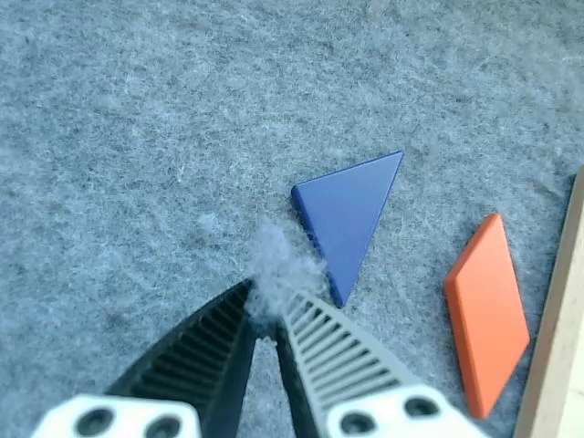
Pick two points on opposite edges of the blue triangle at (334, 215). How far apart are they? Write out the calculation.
Actual size ≈ 3.0 cm
Opposite edges: (293, 200), (373, 230)
Size in pixels = √((373 − 293)² + (230 − 200)²) = 85 px
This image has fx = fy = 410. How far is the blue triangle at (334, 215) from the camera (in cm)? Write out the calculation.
Depth = focal length × actual size ÷ size in pixels = 410 × 3.0 ÷ 85 = 14.5 cm
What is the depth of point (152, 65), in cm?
15.8
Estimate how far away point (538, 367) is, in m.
0.148
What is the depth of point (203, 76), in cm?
16.0
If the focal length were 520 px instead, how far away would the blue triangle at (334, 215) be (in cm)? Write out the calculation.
Depth = focal length × actual size ÷ size in pixels = 520 × 3.0 ÷ 85 = 18.4 cm
